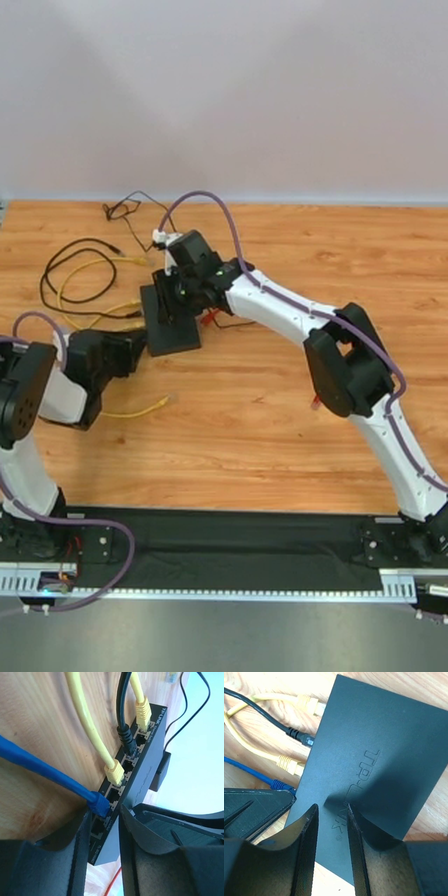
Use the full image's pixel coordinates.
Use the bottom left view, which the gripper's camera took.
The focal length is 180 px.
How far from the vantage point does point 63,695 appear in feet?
0.270

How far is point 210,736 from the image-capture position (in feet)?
1.606

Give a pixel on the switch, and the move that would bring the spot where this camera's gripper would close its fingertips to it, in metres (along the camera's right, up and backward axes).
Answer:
(137,788), offset (0.031, 0.017, -0.029)

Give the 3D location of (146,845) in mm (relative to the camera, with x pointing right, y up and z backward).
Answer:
(13, -24, -71)

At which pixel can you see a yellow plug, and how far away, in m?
(114, 772), 0.135 m

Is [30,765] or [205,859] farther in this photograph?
[30,765]

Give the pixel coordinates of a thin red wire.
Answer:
(112, 882)

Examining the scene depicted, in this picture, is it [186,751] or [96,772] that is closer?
[96,772]

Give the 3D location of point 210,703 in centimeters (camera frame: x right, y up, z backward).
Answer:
(22.8, 18.6, -42.6)

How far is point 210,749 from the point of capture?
0.521m

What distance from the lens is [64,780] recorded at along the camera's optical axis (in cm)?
8.9

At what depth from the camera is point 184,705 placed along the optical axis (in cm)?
45.9

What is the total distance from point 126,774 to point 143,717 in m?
0.050

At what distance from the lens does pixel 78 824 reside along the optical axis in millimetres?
100

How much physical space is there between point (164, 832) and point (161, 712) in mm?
111

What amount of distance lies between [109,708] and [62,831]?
0.088m

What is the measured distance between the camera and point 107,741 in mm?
142

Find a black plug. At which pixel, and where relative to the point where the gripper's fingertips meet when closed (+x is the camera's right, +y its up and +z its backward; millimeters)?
(126, 737), offset (18, 57, 10)

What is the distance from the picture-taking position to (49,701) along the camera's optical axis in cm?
7.6

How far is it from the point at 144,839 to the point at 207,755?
0.544 m

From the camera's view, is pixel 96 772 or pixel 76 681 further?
pixel 96 772

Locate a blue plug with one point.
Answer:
(99, 804)
